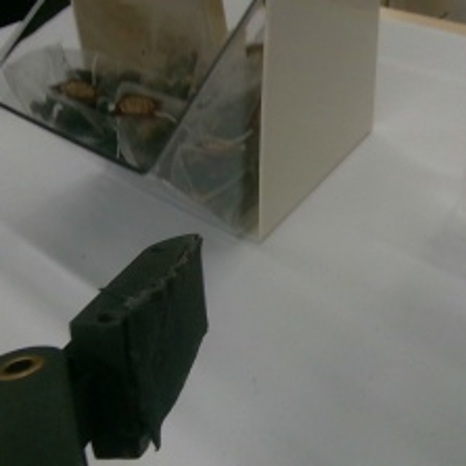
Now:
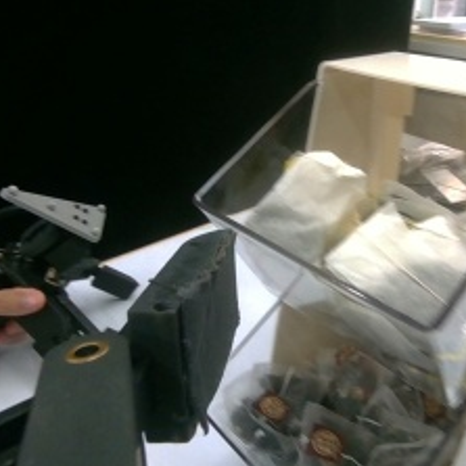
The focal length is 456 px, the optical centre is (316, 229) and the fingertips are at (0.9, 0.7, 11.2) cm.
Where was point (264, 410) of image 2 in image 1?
[66, 91]
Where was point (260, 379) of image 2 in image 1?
[66, 72]
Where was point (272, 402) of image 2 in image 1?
[77, 86]
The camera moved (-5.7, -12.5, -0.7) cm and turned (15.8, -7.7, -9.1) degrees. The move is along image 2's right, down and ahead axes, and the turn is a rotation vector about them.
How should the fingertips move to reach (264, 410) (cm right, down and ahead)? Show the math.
In image 1: (66, 91)
Lens distortion: small
With the camera's turn undone = (66, 91) rotated by (-15.8, 7.7, 9.1) degrees = (163, 196)
Disparity in y = 196 - 410 = -214 px
Pixels from centre = 196 - 229 = -33 px
Depth = (focal length × move down - pixels from centre × move ahead) / disparity = (456 × (-12.5) - (-33) × (-0.7)) / (-214) = (-5700 - 23.1) / (-214) = -5723.1 / (-214) = 26.7 cm
Right of the camera = (x - centre x) × depth / focal length = (264 - 316) × 26.7 / 456 = -3.0 cm
Down from the camera = (y - centre y) × depth / focal length = (410 - 229) × 26.7 / 456 = 10.6 cm
From the fingertips = (right, down, depth) - fingertips = (-3.0, 10.6, 26.7) - (0.9, 0.7, 11.2) = (-3.9, 9.9, 15.5) cm
Between the fingers? no
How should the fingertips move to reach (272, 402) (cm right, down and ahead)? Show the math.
In image 1: (77, 86)
Lens distortion: small
With the camera's turn undone = (77, 86) rotated by (-15.8, 7.7, 9.1) degrees = (174, 193)
Disparity in y = 193 - 402 = -209 px
Pixels from centre = 193 - 229 = -36 px
Depth = (focal length × move down - pixels from centre × move ahead) / disparity = (456 × (-12.5) - (-36) × (-0.7)) / (-209) = (-5700 - 25.2) / (-209) = -5725.2 / (-209) = 27.4 cm
Right of the camera = (x - centre x) × depth / focal length = (272 - 316) × 27.4 / 456 = -2.6 cm
Down from the camera = (y - centre y) × depth / focal length = (402 - 229) × 27.4 / 456 = 10.4 cm
From the fingertips = (right, down, depth) - fingertips = (-2.6, 10.4, 27.4) - (0.9, 0.7, 11.2) = (-3.5, 9.7, 16.2) cm
Between the fingers? no
